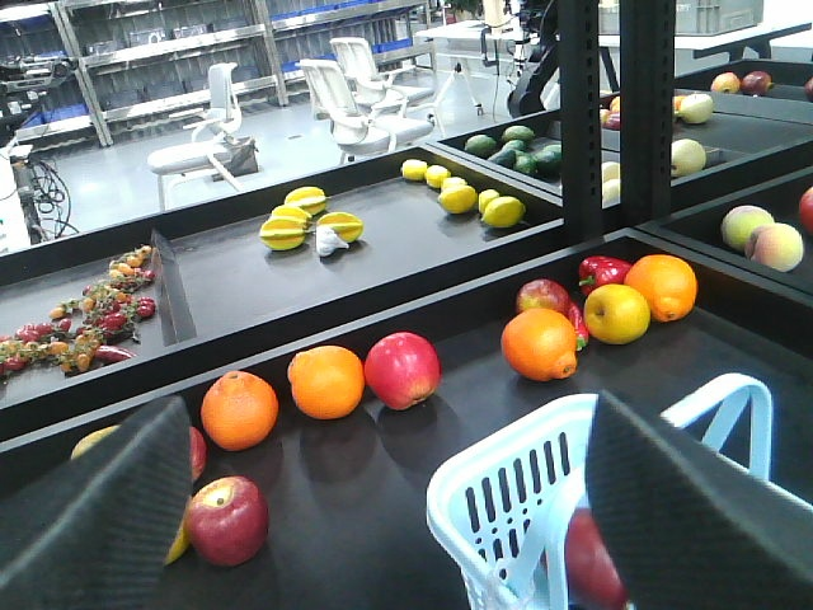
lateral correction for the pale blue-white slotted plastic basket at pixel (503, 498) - Right
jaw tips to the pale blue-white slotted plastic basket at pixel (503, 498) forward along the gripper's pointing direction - 319 mm
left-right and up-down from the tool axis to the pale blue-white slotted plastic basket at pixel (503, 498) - Right: 97 mm / down: 294 mm
